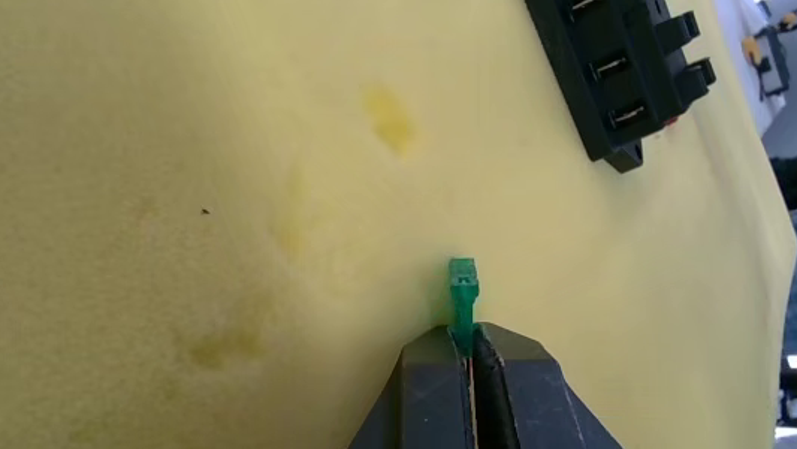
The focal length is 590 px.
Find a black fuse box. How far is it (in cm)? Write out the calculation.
Location: (610, 36)
Edges: (551, 64), (672, 16)
Size in the image = √((672 − 551)² + (64 − 16)²) = 130 px
True size ≈ 3.8 cm
Distance from the camera = focal length × true size ÷ size in the image = 590 × 3.8 ÷ 130 = 17.2 cm
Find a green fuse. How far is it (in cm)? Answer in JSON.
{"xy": [464, 288], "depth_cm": 9.7}
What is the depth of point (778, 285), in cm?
39.2
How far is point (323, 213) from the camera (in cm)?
8.9
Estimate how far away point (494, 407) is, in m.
0.077
